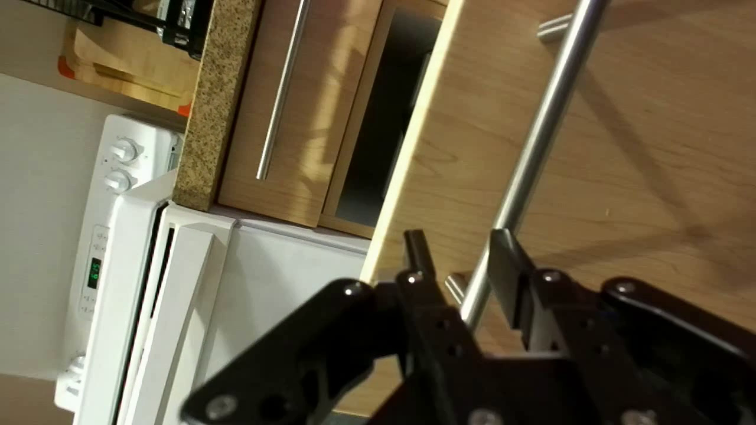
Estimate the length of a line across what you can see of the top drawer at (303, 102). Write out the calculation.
Actual size ≈ 12.2 cm
Endpoints: (243, 88), (348, 114)
Size in pixels = √((348 − 243)² + (114 − 88)²) = 108 px
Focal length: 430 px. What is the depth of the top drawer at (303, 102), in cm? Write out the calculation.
Distance from the camera = focal length × actual size / size in pixels = 430 × 12.2 / 108 = 48.6 cm
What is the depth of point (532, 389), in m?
0.09
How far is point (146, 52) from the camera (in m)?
0.87
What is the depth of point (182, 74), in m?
0.89
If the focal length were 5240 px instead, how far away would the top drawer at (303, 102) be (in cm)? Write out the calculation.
Distance from the camera = focal length × actual size / size in pixels = 5240 × 12.2 / 108 = 591.9 cm
